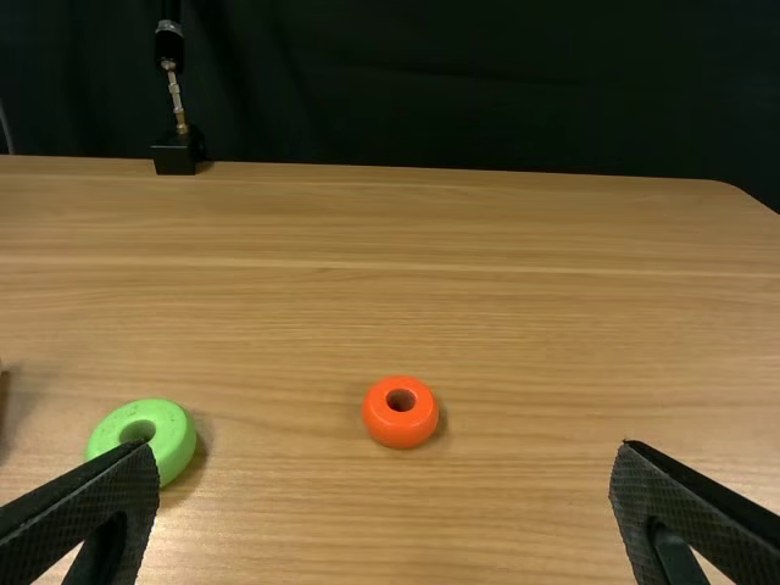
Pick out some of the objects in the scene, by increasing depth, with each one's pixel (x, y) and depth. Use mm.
1. green ring: [170, 430], 246 mm
2. orange ring: [400, 411], 276 mm
3. black square base: [174, 154], 549 mm

